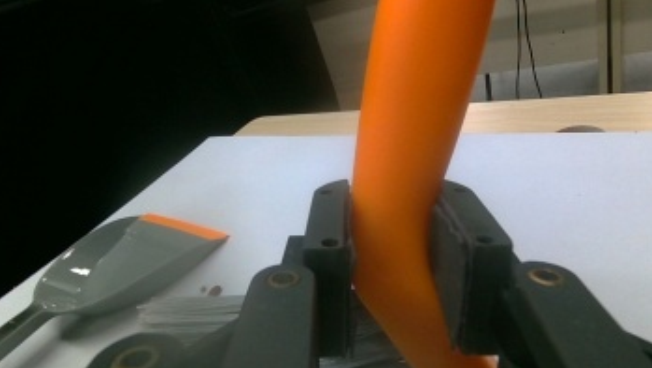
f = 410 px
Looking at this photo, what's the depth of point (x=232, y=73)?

approximately 1529 millimetres

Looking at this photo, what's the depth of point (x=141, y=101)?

approximately 1339 millimetres

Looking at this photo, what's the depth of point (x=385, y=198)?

approximately 81 millimetres

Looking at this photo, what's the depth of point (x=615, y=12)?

approximately 1132 millimetres

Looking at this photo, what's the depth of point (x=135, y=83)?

approximately 1326 millimetres

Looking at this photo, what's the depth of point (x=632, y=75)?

approximately 1257 millimetres

